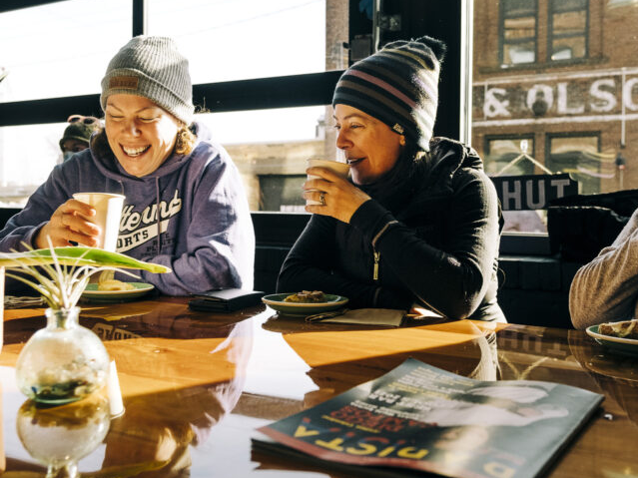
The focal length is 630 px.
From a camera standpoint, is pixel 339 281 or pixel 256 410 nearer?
pixel 256 410

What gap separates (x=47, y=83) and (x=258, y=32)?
1510 mm

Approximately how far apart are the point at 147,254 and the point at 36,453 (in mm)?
1390

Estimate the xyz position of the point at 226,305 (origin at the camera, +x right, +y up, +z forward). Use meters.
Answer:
(-0.20, -0.14, 1.40)

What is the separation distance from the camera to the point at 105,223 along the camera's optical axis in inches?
50.3

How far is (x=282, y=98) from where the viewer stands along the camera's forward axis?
3.12 metres

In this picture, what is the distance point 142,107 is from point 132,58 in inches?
6.2

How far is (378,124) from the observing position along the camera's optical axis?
5.76 ft

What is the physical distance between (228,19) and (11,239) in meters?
1.99

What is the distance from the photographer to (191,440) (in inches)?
26.1

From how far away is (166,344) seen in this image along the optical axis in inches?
43.2

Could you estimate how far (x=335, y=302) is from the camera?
1390 millimetres

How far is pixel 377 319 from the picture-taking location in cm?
130

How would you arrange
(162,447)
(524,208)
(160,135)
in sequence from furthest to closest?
(524,208), (160,135), (162,447)

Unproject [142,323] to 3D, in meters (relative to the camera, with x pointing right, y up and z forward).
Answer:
(-0.34, -0.17, 1.28)

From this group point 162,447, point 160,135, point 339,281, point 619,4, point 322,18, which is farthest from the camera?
point 619,4

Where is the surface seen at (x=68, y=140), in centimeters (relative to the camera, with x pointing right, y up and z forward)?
(-125, 50, 328)

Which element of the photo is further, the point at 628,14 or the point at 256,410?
the point at 628,14

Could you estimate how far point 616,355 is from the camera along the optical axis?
0.98 metres

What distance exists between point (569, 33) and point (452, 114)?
4.67 meters

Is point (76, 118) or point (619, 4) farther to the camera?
point (619, 4)

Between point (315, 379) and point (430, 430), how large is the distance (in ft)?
0.88

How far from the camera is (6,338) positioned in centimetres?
117
